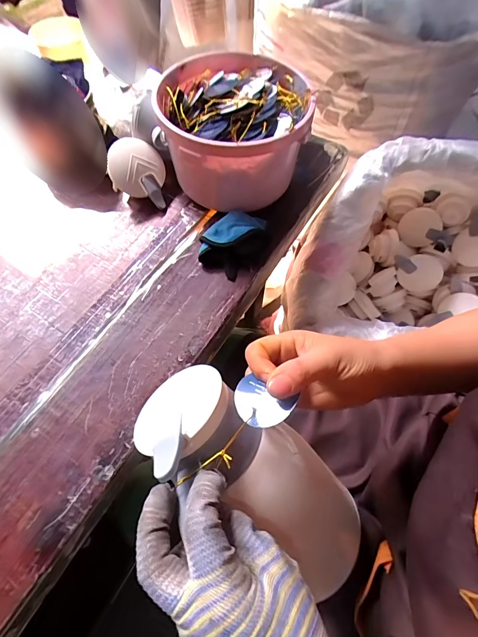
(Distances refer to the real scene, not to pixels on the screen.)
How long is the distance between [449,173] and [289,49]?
504mm

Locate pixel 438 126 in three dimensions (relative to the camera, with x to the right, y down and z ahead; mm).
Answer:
(536, -514, 882)

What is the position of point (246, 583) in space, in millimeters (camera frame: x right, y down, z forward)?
(4, 150, 187)

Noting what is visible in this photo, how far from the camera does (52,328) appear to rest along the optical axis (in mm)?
439

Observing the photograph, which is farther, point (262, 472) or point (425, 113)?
point (425, 113)

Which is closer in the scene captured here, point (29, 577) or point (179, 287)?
point (29, 577)

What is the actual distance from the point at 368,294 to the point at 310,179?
0.32 meters

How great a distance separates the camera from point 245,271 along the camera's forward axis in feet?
1.59

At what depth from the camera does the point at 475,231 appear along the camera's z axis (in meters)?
0.66

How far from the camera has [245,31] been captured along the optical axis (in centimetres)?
75.2

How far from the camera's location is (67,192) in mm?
549

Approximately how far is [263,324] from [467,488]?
1004 millimetres

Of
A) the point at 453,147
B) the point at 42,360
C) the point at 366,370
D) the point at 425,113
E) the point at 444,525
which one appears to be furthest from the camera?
the point at 425,113

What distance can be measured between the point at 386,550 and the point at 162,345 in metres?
0.33

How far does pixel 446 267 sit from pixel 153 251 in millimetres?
631

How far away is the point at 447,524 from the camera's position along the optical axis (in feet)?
0.68

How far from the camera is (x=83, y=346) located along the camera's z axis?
42.7 centimetres

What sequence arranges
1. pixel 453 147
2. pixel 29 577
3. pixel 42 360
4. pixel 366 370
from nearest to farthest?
pixel 366 370 < pixel 29 577 < pixel 42 360 < pixel 453 147

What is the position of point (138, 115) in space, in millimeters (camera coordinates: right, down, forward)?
(-157, -315, 512)

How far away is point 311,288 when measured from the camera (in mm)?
587

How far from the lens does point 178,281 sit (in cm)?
47.7

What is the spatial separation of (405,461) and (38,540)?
0.39 metres

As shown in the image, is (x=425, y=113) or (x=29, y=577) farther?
(x=425, y=113)
